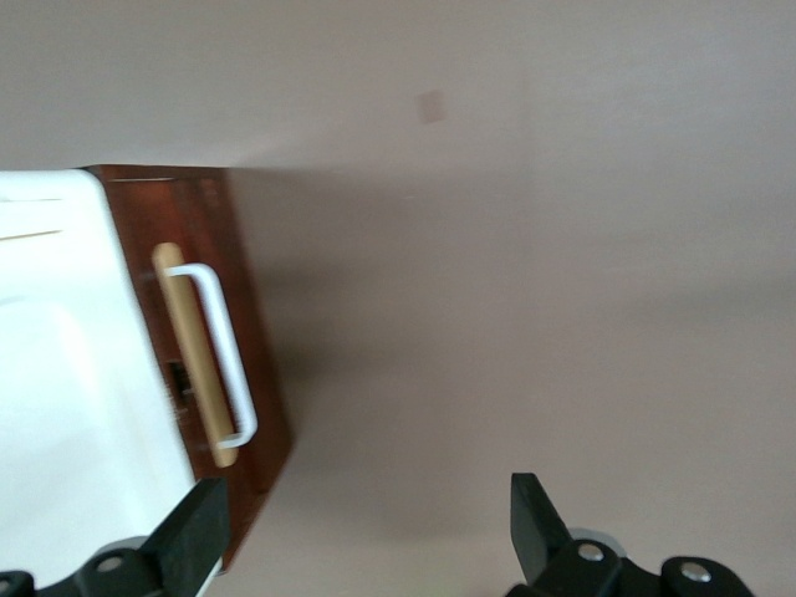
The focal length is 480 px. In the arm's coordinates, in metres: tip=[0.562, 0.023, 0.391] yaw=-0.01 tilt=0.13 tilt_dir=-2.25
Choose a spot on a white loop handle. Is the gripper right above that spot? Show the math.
White loop handle: pixel (200, 273)
Spot straight below the gripper: (417, 259)
Offset right in the picture ≈ -0.172 m
Offset up in the picture ≈ 0.016 m (measured in the arm's xy plane; from this camera angle, the point appears below the landing spot)
Picture right, in the arm's axes = (cos(yaw), sin(yaw)) = (cos(-0.01), sin(-0.01)) = (1.000, -0.010)
Picture up, in the arm's axes = (-sin(yaw), cos(yaw)) = (0.010, 1.000)
Move = offset right × picture right + offset up × picture up = -0.172 × (1.000, -0.010) + 0.016 × (0.010, 1.000) = (-0.172, 0.018) m
Goal = tip + move = (0.562, 0.023) + (-0.172, 0.018) = (0.390, 0.041) m
Length of the move = √((-0.172)² + 0.018²) = 0.173 m
Lined up (within 0.02 m)? 0.173 ≥ 0.02, so no
